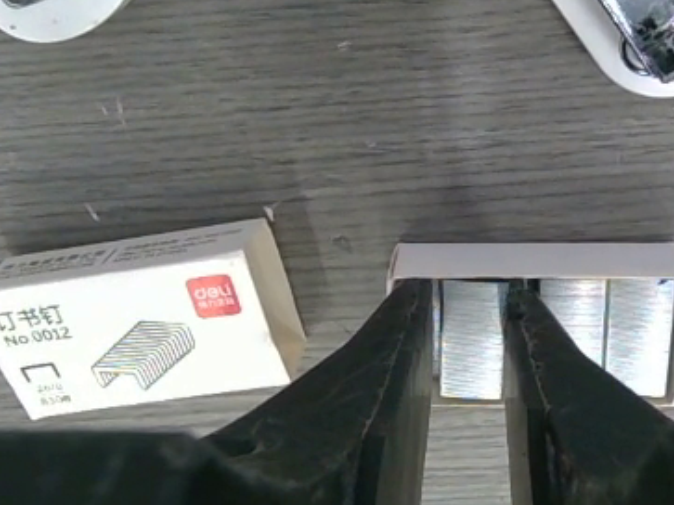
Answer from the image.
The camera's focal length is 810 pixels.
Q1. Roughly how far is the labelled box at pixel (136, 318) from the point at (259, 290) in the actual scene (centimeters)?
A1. I'd say 2.4 centimeters.

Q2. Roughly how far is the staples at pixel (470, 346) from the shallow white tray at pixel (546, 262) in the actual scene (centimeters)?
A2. I'd say 2.2 centimeters.

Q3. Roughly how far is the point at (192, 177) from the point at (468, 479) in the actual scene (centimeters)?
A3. I'd say 9.2 centimeters.

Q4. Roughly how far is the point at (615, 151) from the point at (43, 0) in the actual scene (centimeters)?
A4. I'd say 9.9 centimeters.

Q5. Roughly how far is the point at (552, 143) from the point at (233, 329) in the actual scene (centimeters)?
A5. I'd say 6.8 centimeters.

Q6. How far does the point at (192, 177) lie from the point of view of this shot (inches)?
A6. Looks like 6.2 inches.

